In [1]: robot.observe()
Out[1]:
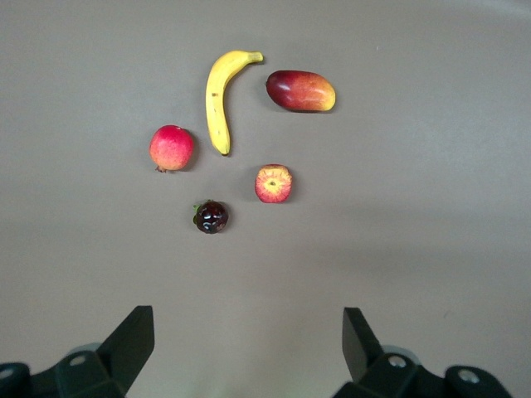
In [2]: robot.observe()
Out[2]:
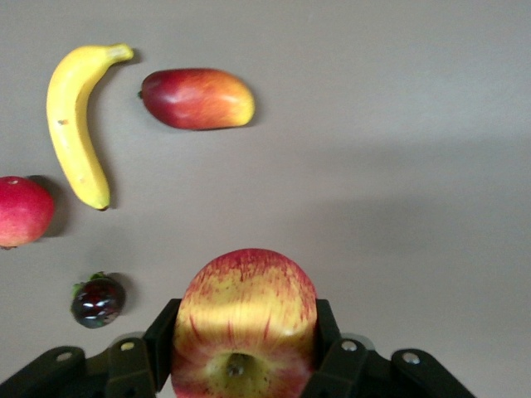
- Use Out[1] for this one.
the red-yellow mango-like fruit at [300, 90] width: 64 mm
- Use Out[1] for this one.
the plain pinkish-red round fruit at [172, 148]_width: 71 mm
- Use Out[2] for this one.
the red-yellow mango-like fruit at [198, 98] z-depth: 332 mm
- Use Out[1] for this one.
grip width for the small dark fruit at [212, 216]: 59 mm
